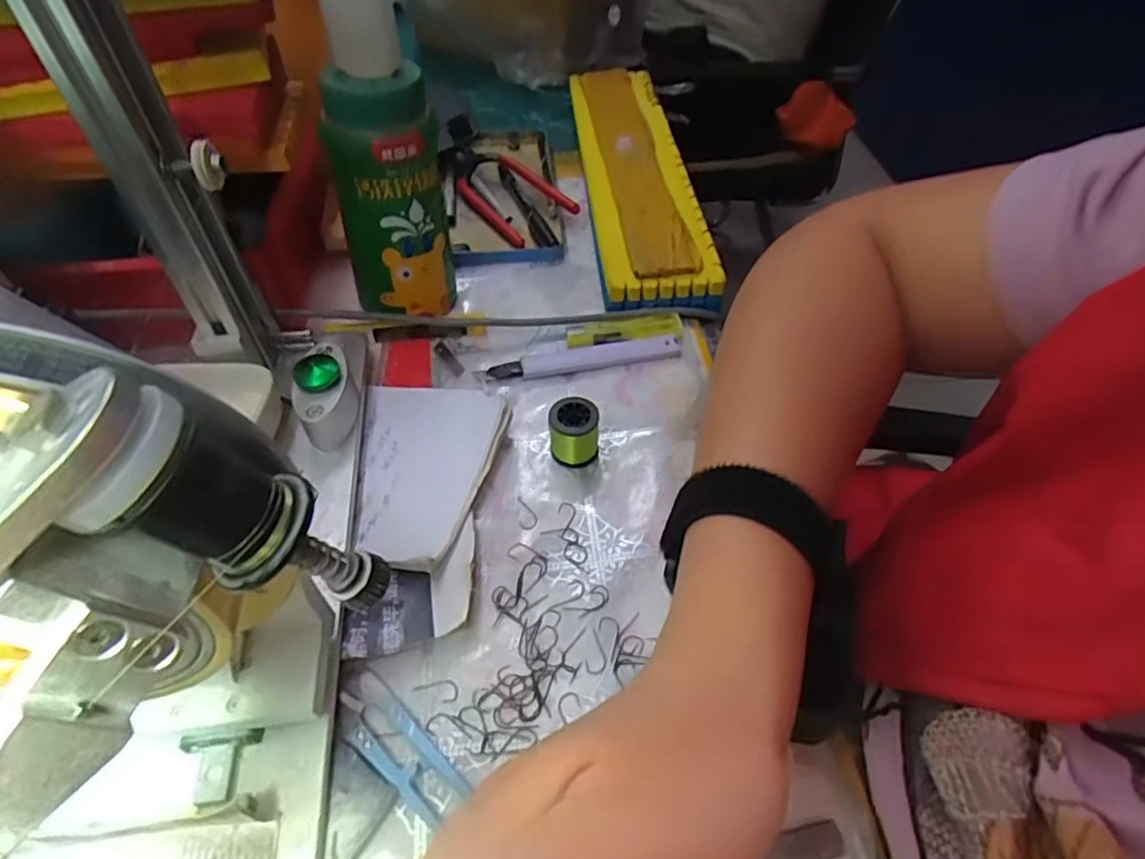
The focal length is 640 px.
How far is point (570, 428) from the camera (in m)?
0.34
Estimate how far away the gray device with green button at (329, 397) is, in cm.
34.5
